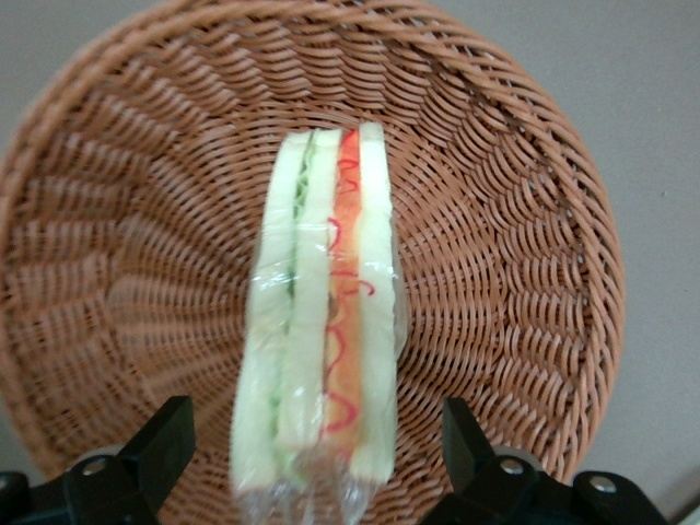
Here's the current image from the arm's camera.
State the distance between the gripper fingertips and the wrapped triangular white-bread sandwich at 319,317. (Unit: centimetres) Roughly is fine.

roughly 5 centimetres

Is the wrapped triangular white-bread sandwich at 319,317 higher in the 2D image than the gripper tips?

yes

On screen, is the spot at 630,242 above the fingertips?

yes

